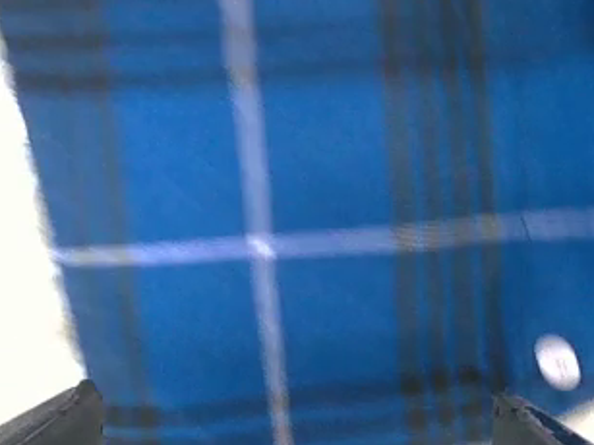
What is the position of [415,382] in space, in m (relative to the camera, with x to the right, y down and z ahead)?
(0.035, 0.048, 0.222)

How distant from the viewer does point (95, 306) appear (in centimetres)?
21.7

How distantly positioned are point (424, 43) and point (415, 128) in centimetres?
2.3

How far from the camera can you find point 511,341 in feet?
0.72

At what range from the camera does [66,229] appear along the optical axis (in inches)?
8.45

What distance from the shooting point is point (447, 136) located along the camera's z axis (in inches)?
8.65

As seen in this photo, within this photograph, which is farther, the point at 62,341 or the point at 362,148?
the point at 62,341

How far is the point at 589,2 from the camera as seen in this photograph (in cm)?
20.2

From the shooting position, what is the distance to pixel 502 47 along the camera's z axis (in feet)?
0.69

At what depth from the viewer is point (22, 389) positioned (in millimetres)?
238

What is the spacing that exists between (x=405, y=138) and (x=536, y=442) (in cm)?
11.8

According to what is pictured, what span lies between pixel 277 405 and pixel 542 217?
0.308 ft

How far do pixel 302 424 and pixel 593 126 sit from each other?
0.385 ft

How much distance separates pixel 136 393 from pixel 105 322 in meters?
0.02

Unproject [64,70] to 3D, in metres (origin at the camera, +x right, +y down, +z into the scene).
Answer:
(-0.063, -0.040, 0.213)

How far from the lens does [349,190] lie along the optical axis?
0.21m

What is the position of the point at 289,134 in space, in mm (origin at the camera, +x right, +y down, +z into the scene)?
(-2, -24, 214)

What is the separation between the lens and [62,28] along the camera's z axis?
21.3cm

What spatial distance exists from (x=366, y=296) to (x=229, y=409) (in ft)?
0.17

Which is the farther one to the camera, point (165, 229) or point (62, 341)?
point (62, 341)
